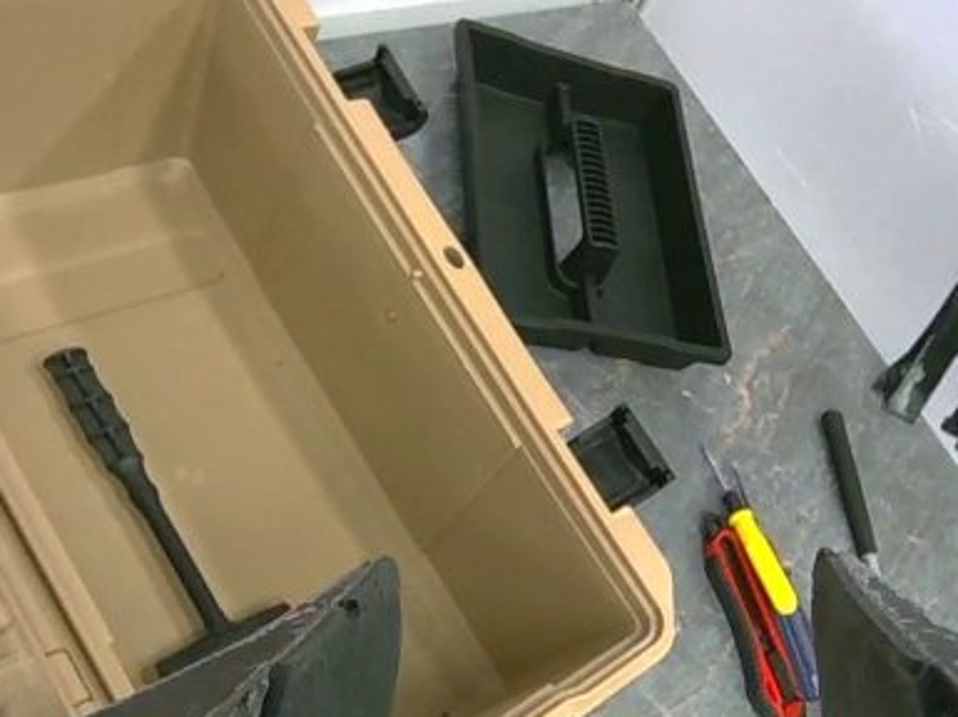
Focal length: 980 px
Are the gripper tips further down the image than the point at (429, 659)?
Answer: No.
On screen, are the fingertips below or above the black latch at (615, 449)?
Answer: Below.
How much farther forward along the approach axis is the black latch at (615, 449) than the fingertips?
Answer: About 259 mm.
